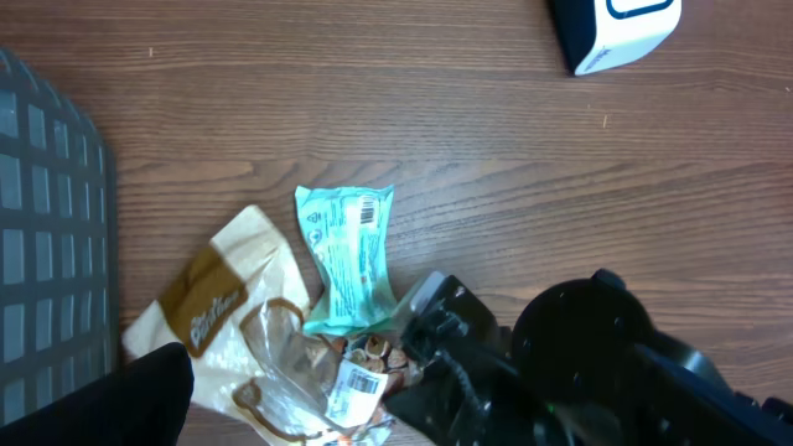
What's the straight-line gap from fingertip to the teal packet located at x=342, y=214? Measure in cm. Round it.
25 centimeters.
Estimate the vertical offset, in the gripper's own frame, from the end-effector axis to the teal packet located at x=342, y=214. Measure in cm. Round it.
7 centimeters down.
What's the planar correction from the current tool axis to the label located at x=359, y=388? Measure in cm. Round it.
3 centimeters to the left, then 18 centimeters down.
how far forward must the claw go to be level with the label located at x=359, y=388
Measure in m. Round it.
0.15 meters.
